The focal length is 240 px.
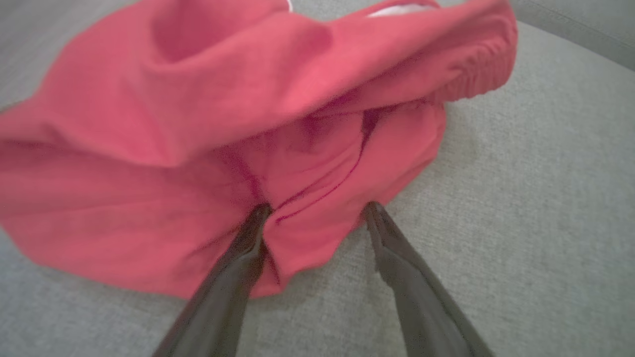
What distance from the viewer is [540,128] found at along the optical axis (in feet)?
0.448

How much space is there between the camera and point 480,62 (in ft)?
0.286

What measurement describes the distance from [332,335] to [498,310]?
0.069m

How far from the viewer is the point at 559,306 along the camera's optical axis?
0.098m

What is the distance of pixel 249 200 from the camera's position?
0.098 metres

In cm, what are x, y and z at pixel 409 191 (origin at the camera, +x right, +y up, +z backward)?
(4.2, -0.1, -11.2)

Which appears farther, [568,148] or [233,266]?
[568,148]

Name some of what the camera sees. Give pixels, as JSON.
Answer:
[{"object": "garment", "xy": [248, 99]}]

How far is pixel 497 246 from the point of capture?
4.15 inches

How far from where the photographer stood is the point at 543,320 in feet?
0.313

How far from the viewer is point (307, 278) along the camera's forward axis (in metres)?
0.094

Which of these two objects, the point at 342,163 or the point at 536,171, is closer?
the point at 342,163

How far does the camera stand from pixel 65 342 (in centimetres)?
8.2

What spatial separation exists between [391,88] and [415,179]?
0.155 ft

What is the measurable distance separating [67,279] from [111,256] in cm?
2.6

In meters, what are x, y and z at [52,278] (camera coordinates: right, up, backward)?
(-0.106, -0.036, -0.090)

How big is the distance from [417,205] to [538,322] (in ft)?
0.222

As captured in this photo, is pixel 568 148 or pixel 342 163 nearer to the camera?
pixel 342 163
